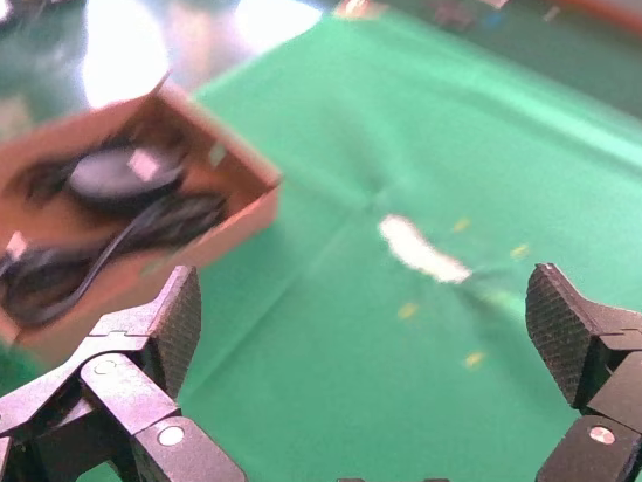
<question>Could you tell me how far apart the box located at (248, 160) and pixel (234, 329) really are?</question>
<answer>14.1 centimeters</answer>
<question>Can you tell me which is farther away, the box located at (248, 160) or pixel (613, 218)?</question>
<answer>pixel (613, 218)</answer>
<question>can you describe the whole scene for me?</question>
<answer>two dark gripper fingers reach in from the bottom corners over a surface covered in green cloth. a small white elongated object lies on the cloth with a few yellowish specks around it, and an open brown box holding dark cables and a rounded dark item sits on the left. the picture is blurry, and there's a shiny dark area with bright reflections at the top left.</answer>
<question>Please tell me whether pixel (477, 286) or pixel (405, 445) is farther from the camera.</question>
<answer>pixel (477, 286)</answer>
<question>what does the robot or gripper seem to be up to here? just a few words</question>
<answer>probably reaching for the white object</answer>
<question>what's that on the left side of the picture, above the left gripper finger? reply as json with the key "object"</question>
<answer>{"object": "open cardboard box with dark cables and a rounded dark item inside"}</answer>
